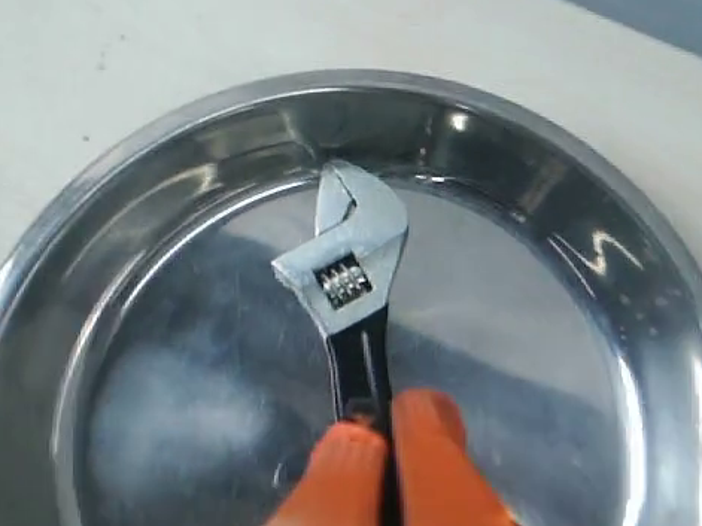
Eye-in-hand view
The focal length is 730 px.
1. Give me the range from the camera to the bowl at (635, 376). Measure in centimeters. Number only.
24.1
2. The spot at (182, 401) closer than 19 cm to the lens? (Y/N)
N
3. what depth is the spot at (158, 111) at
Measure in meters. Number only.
0.283
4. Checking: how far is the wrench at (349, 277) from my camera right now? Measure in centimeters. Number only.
25.2
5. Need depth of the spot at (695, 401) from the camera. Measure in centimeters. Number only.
22.1
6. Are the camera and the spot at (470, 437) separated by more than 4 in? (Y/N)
Y
